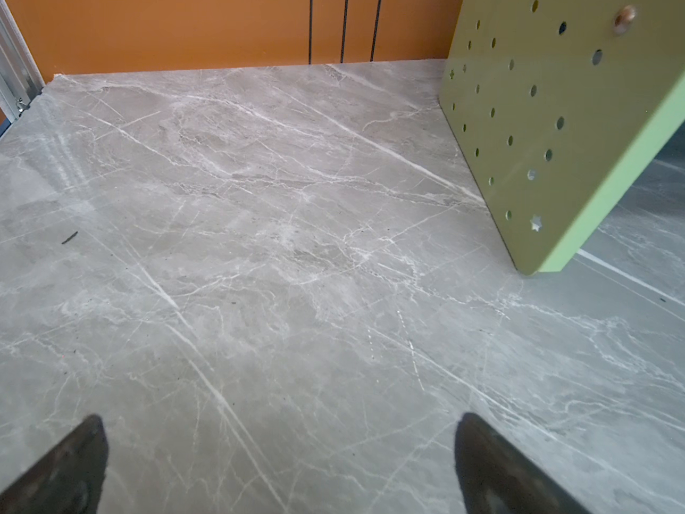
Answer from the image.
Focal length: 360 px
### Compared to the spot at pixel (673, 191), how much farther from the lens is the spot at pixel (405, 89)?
6.8 centimetres.

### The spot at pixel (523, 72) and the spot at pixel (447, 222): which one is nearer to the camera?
The spot at pixel (523, 72).

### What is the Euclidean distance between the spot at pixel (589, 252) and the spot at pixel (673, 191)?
9.9 centimetres.

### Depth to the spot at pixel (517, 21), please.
22.3 centimetres.

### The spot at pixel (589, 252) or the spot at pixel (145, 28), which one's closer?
The spot at pixel (589, 252).

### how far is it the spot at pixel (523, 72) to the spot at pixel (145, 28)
37.0 centimetres.

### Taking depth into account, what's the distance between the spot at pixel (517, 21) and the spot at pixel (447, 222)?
11.7 centimetres.

